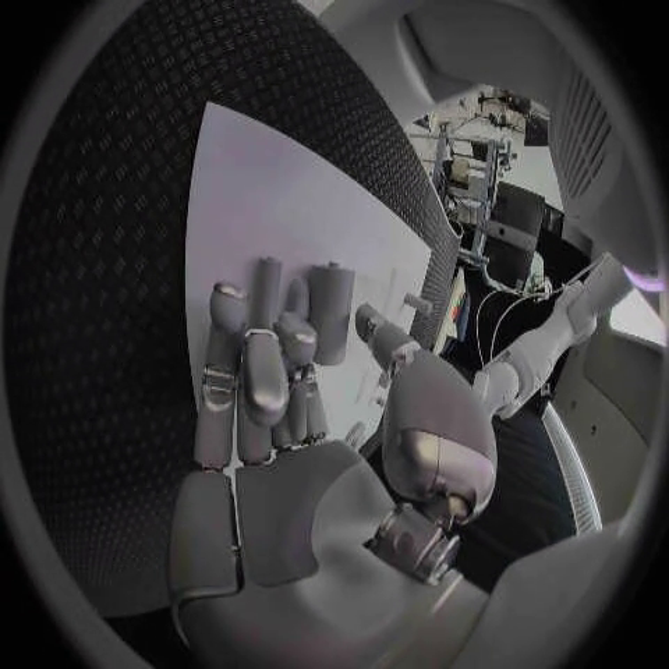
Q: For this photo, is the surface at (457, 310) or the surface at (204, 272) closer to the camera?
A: the surface at (204, 272)
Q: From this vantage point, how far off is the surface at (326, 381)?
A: 20.4 cm or so.
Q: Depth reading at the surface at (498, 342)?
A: Somewhere near 153.6 cm.
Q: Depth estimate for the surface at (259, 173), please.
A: 8.8 cm.
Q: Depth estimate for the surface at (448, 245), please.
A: The depth is 43.4 cm.
